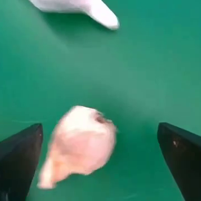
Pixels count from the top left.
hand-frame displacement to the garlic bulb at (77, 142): Left: 13 millimeters / down: 6 millimeters / back: 4 millimeters.
